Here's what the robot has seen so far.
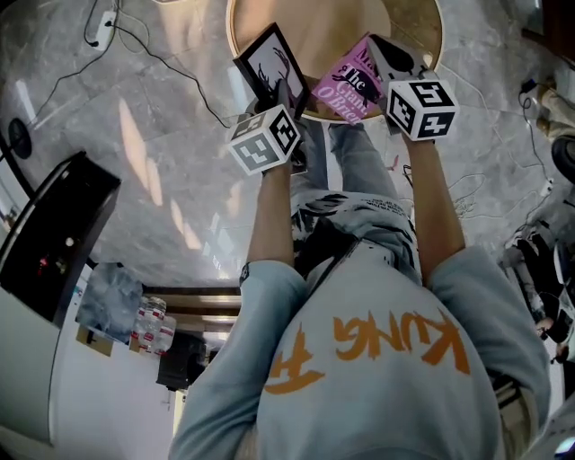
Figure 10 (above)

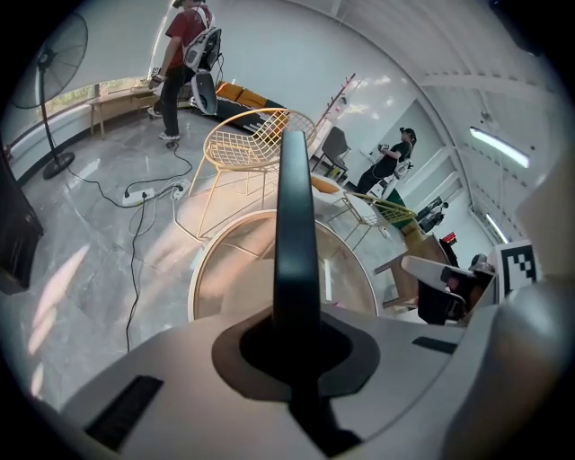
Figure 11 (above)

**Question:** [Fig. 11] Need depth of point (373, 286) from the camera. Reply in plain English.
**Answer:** 125 centimeters or so.

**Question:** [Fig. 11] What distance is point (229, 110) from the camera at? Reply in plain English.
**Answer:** 170 centimeters.

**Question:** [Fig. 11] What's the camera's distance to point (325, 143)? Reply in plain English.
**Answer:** Around 180 centimeters.

